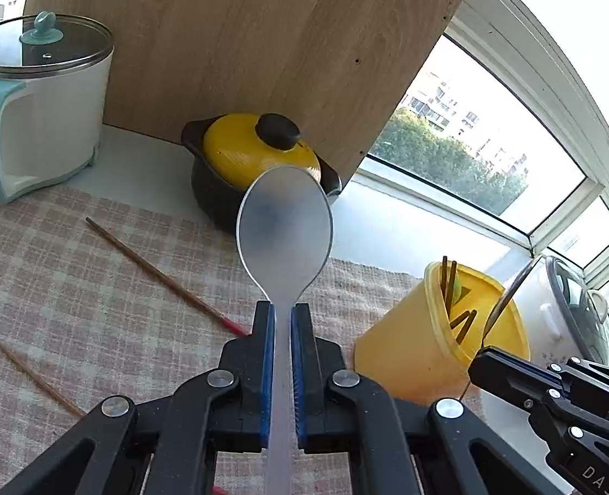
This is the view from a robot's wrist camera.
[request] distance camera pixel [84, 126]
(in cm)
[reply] Around 28.5 centimeters.
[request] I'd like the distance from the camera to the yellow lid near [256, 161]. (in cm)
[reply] Around 33.7 centimeters.
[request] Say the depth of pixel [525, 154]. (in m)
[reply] Looks like 0.684 meters.
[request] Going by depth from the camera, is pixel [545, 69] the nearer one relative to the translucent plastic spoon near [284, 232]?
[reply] No.
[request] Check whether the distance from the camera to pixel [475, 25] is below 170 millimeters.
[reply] No.
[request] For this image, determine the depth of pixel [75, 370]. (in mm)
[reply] Maybe 214 millimeters.
